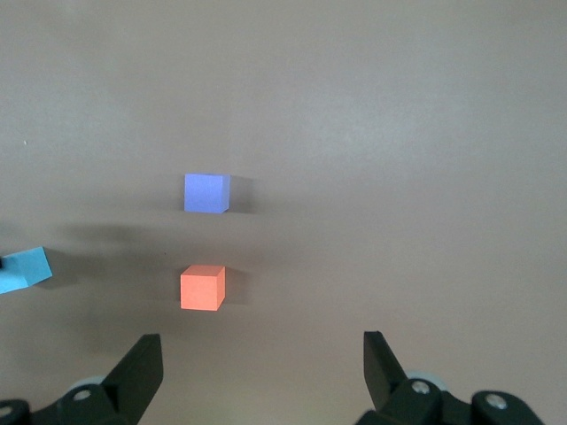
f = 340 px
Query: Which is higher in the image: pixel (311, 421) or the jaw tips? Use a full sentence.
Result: The jaw tips are higher in the image.
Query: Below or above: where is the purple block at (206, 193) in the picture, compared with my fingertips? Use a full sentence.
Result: The purple block at (206, 193) appears above the fingertips in the picture.
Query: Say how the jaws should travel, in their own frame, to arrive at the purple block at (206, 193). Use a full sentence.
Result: In gripper coordinates, the offset from the fingertips to the purple block at (206, 193) is 11.0 centimeters left, 4.8 centimeters up and 38.6 centimeters forward.
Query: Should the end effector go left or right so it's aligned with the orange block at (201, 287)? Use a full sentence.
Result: From the hand's current position, the orange block at (201, 287) is to the left.
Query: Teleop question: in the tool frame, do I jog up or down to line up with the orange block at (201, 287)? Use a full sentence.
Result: For pointing at the orange block at (201, 287), the required vertical shift in the gripper's frame is down.
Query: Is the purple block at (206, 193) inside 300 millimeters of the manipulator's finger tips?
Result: nope
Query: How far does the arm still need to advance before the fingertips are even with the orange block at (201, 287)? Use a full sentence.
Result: The forward offset of the orange block at (201, 287) from the gripper's fingertips along the gripper's pointing direction is 39.6 centimeters.
